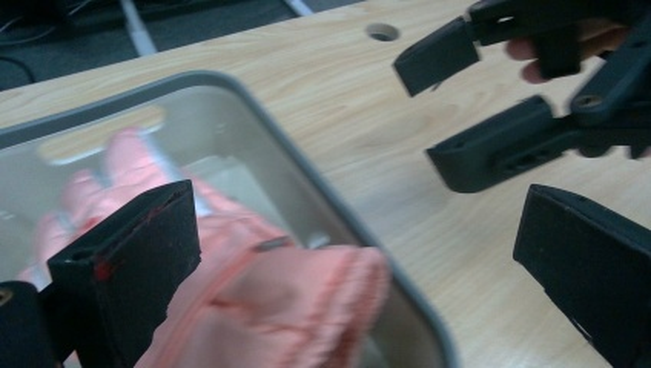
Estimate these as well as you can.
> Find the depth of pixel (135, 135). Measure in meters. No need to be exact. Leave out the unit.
0.20
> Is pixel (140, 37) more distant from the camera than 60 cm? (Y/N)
Y
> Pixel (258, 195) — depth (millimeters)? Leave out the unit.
291
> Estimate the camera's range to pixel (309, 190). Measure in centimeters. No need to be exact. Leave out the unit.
21
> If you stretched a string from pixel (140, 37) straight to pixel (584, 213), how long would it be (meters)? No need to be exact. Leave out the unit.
1.68
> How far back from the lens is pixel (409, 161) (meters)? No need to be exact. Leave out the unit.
0.33
